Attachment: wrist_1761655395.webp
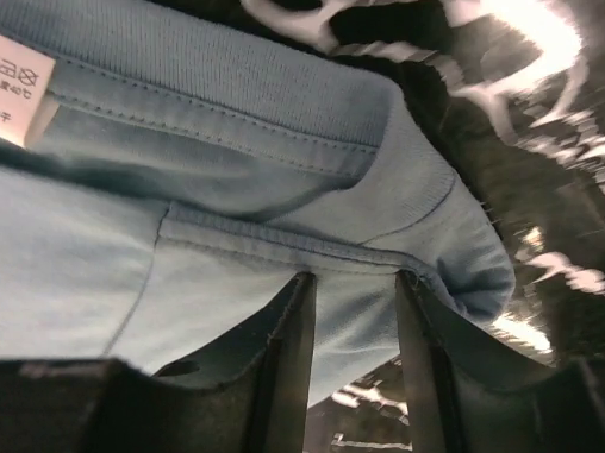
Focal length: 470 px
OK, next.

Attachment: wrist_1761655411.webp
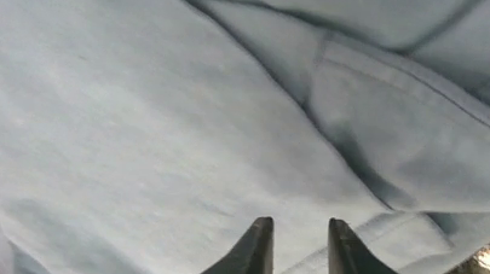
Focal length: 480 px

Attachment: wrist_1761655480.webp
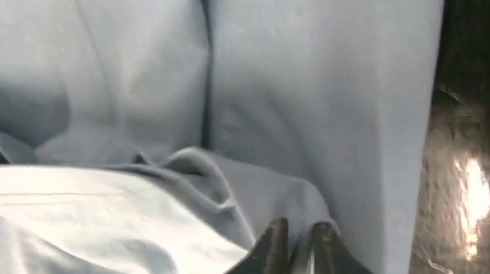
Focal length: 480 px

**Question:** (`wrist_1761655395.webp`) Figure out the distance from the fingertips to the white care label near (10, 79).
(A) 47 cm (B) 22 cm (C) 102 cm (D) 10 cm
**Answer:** D

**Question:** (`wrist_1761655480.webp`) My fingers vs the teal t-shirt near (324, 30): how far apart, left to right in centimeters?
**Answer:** 1 cm to the right

